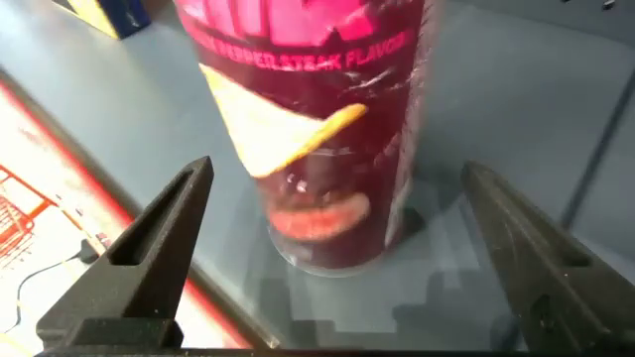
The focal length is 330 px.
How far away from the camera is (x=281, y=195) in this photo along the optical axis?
4.45 inches

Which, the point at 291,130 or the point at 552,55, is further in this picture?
the point at 552,55

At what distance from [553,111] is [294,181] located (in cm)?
20.5

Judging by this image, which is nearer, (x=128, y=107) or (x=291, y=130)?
(x=291, y=130)

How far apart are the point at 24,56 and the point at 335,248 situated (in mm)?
386

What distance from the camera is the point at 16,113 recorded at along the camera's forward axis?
0.886ft

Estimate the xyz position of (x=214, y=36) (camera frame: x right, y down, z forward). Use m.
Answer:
(-0.022, -0.030, 0.069)

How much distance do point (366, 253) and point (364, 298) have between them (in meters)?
0.025

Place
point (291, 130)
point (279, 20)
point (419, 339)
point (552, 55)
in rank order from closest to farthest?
1. point (279, 20)
2. point (291, 130)
3. point (419, 339)
4. point (552, 55)

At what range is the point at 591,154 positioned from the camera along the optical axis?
0.652 ft

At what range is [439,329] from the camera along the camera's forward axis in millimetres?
146

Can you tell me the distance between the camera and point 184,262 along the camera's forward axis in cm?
9.6

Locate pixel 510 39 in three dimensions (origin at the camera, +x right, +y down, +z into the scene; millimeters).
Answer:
(149, -105, 250)

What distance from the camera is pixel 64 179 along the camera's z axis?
0.224m

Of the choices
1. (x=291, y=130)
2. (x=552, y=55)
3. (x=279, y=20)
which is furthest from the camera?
(x=552, y=55)

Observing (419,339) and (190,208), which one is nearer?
(190,208)

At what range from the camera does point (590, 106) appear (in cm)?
21.4

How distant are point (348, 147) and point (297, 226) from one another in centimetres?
4.9

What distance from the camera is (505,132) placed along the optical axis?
0.699 ft

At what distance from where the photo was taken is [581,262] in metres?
0.077

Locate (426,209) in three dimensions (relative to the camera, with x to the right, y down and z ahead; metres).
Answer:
(0.061, 0.019, 0.182)

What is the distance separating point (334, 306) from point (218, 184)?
0.103 meters
